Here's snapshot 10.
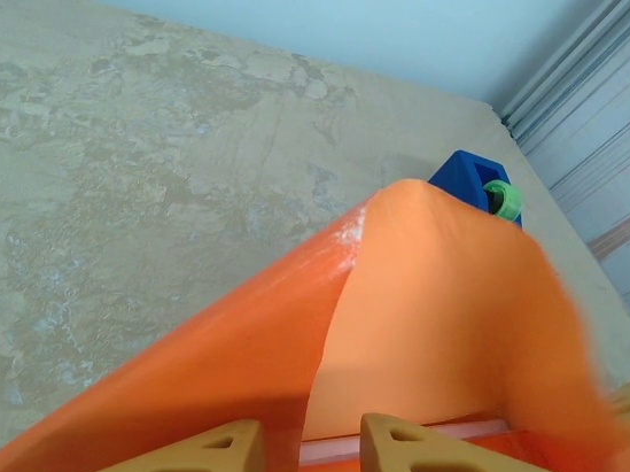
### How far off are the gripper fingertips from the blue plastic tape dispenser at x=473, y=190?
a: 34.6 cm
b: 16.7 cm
a: 34.6 cm

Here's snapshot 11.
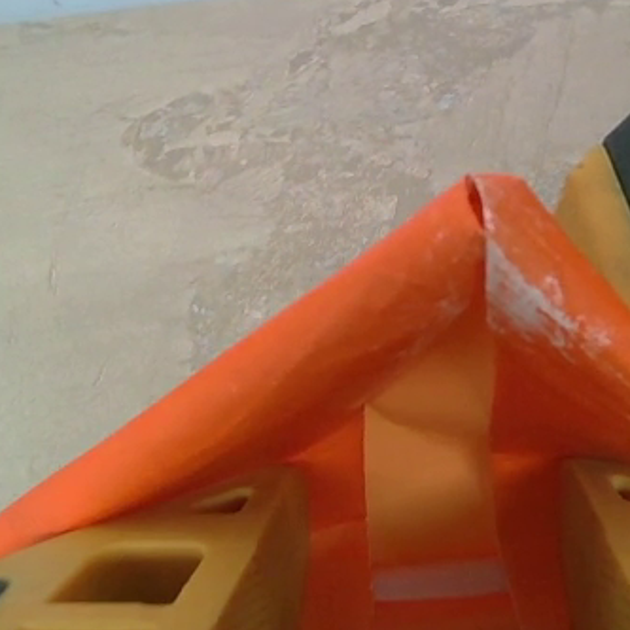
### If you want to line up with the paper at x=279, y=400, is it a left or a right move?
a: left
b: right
a: left

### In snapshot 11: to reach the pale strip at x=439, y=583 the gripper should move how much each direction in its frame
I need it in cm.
right 0.2 cm; down 1.4 cm; back 0.3 cm

